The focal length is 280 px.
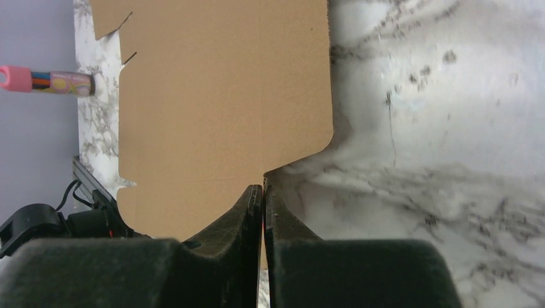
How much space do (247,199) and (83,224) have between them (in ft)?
1.66

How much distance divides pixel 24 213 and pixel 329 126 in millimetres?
527

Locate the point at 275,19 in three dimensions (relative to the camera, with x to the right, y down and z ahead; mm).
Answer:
(1, -101, 206)

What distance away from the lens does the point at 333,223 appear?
0.638 ft

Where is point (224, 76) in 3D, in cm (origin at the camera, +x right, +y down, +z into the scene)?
(-4.5, -7.2, 25.1)

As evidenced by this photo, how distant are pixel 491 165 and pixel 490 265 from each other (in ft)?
0.16

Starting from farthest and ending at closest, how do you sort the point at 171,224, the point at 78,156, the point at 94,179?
the point at 78,156, the point at 94,179, the point at 171,224

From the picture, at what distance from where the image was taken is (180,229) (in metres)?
0.30

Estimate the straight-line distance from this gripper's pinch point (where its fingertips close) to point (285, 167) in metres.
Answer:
0.07

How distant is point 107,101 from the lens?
493 mm

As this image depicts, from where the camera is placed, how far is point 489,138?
131 mm

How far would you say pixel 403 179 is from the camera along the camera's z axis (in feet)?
0.53

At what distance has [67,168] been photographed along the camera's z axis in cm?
71.4

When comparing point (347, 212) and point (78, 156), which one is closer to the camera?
point (347, 212)

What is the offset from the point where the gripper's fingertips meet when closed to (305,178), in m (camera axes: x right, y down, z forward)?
(0.028, -0.002, 0.058)

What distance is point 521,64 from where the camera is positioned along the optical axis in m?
0.12

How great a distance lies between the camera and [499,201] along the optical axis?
0.13 m

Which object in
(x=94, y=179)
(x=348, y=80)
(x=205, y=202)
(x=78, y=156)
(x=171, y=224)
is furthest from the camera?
(x=78, y=156)

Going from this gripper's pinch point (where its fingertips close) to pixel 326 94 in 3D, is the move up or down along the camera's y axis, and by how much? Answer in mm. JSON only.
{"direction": "up", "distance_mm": 58}

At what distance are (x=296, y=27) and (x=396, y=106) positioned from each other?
3.48 inches

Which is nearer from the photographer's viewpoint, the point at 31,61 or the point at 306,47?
the point at 306,47

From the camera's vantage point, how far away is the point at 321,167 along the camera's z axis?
0.20 m

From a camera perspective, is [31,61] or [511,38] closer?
[511,38]

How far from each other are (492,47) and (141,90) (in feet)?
1.22

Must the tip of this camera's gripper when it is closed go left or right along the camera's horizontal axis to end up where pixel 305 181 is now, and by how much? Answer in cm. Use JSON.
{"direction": "right", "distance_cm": 2.8}

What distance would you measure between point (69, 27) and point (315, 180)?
0.73 m

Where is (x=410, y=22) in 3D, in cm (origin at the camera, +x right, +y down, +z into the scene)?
(7.4, -7.2, 15.0)
